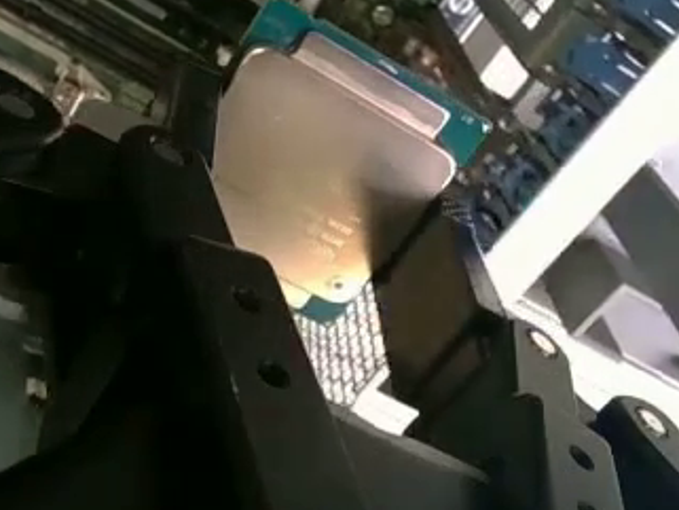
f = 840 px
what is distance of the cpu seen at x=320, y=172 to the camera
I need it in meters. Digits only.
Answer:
0.143
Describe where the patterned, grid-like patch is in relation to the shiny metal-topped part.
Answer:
The grid-like patch is next to the lower end of the shiny metal-topped part.
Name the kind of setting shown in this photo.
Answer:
inside of computer hardware
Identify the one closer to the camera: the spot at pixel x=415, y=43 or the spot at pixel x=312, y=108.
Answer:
spot at pixel x=312, y=108
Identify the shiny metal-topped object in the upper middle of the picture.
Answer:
a computer processor (CPU)
